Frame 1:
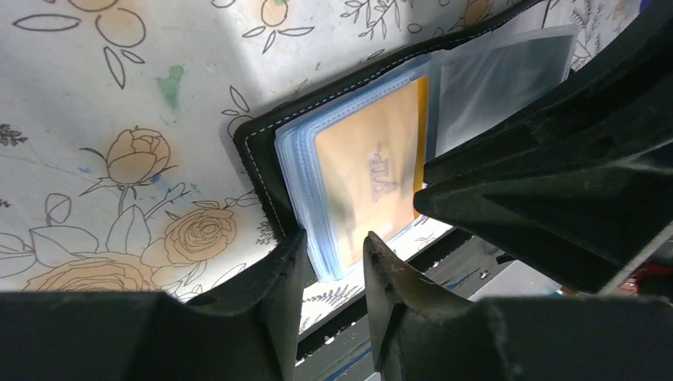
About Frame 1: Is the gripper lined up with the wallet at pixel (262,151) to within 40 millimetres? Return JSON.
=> {"estimate": false}
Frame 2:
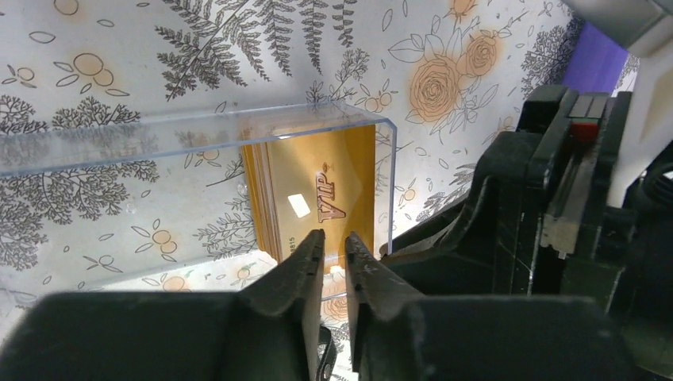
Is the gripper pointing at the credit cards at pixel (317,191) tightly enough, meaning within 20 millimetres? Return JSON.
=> {"estimate": true}
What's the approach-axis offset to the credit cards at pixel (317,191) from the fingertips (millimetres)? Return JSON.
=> {"estimate_mm": 31}
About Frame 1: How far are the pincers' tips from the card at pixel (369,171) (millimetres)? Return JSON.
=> {"estimate_mm": 33}
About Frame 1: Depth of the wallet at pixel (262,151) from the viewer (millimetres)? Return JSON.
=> {"estimate_mm": 117}
